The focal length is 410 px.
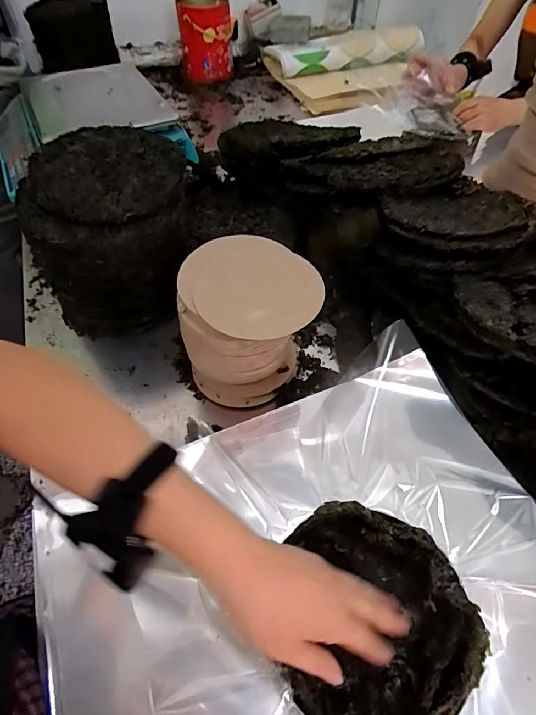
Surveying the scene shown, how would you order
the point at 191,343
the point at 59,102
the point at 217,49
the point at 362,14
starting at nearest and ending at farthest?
the point at 191,343 < the point at 59,102 < the point at 217,49 < the point at 362,14

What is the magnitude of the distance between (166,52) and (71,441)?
1.44 metres

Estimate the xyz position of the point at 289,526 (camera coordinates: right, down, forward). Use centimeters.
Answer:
(2.0, 15.9, 38.3)

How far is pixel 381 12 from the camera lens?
1.51 m

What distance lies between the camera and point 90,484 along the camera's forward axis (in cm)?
27.8

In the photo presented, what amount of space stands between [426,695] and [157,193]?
58.5 centimetres

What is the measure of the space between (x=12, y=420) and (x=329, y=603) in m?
0.25

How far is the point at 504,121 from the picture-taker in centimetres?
88.1

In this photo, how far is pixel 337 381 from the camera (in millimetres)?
561

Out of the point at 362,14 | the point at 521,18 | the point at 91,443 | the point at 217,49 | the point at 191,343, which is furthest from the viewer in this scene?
the point at 362,14

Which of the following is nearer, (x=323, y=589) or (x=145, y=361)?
(x=323, y=589)

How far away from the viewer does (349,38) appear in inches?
53.10

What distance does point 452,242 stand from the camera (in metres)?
0.50

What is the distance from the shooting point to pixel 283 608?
27.8 centimetres

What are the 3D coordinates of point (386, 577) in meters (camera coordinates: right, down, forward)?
(0.115, 0.213, 0.395)

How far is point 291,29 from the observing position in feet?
4.16

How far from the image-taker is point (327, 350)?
0.61 meters

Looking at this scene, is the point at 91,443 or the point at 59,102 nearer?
the point at 91,443

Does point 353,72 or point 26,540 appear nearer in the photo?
point 26,540

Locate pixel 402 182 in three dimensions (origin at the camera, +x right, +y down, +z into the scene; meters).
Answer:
(0.182, -0.237, 0.552)

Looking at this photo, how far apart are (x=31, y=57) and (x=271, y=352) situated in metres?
1.17

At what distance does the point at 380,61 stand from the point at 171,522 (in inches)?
60.95

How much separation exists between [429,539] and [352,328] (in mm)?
328
